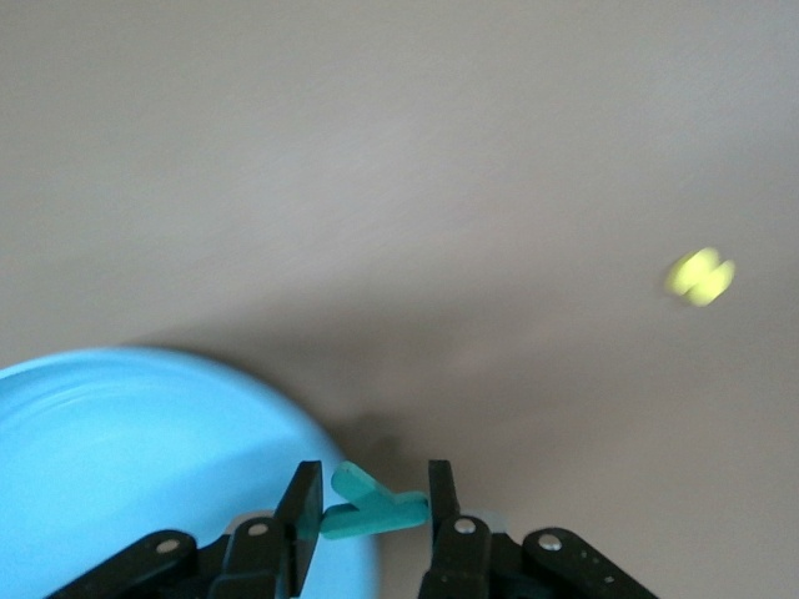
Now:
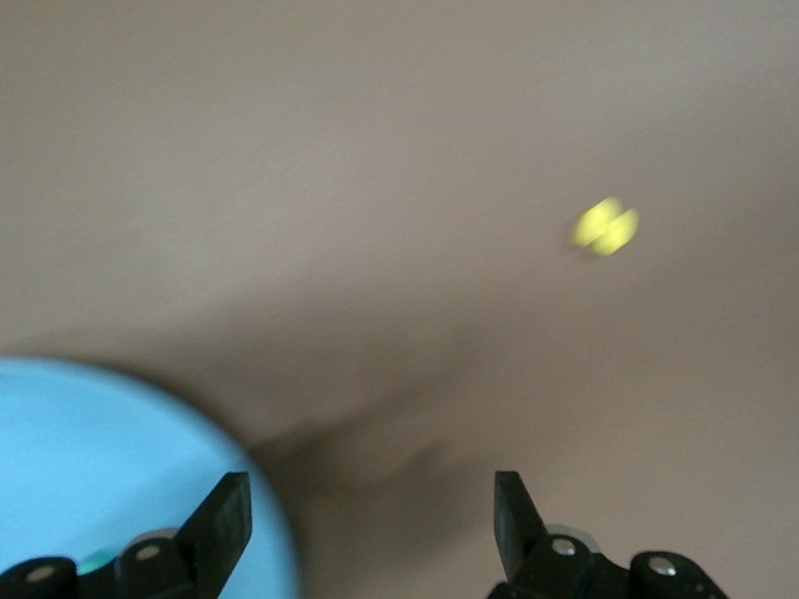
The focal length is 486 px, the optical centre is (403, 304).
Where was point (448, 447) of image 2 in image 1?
[521, 473]
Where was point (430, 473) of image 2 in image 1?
[500, 495]
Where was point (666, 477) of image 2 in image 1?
[732, 531]
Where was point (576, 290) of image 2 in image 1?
[663, 335]
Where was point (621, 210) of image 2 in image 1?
[718, 261]
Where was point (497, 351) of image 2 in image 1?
[579, 387]
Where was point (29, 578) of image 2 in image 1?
on the gripper
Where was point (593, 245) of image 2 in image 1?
[688, 293]
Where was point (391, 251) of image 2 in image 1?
[490, 281]
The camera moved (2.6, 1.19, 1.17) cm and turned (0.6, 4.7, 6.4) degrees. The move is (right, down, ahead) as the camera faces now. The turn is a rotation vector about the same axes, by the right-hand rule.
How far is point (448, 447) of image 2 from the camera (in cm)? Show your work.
In image 1: (521, 473)
Lens distortion: small
Without the rotation = (521, 473) rotated by (-0.6, -4.7, -6.4) degrees = (498, 464)
Parallax in x = 498 - 448 = 50 px
Pixels from centre = 498 - 403 = 95 px
Depth = (focal length × move right - pixels from centre × move ahead) / parallax = (486 × 2.6 - 95 × 1.17) / 50 = (1263.6 - 111.15) / 50 = 1152.45 / 50 = 23.0 cm
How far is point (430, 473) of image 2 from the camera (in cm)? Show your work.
In image 1: (500, 495)
Lens distortion: small
Without the rotation = (500, 495) rotated by (-0.6, -4.7, -6.4) degrees = (480, 488)
Parallax in x = 480 - 430 = 50 px
Pixels from centre = 480 - 403 = 77 px
Depth = (focal length × move right - pixels from centre × move ahead) / parallax = (486 × 2.6 - 77 × 1.17) / 50 = (1263.6 - 90.09) / 50 = 1173.51 / 50 = 23.5 cm
